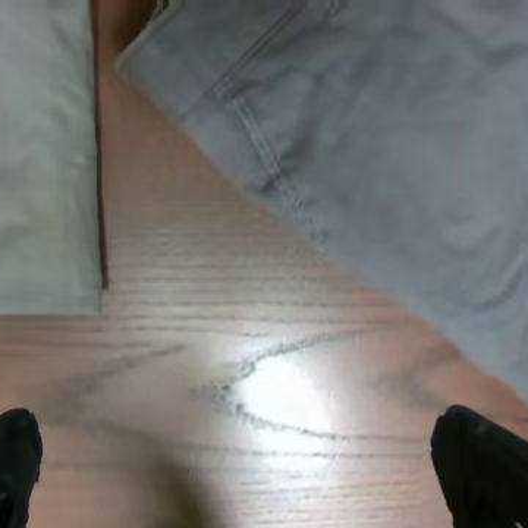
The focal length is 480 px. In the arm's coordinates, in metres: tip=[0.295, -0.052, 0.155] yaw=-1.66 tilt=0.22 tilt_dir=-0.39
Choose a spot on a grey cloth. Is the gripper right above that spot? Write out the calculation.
Grey cloth: pixel (464, 134)
Going straight down, the gripper lands at: (216, 250)
Gap right in the picture ≈ 0.129 m
Gap up in the picture ≈ 0.063 m
Picture right, in the arm's axes = (cos(yaw), sin(yaw)) = (cos(-1.66), sin(-1.66)) = (-0.089, -0.996)
Picture up, in the arm's axes = (-sin(yaw), cos(yaw)) = (0.996, -0.089)
Move = gap right × picture right + gap up × picture up = 0.129 × (-0.089, -0.996) + 0.063 × (0.996, -0.089) = (0.051, -0.134) m
Goal = tip + move = (0.295, -0.052) + (0.051, -0.134) = (0.346, -0.186) m
Distance to move = √(0.051² + (-0.134)²) = 0.143 m
Lined up (within 0.02 m)? 0.143 ≥ 0.02, so no
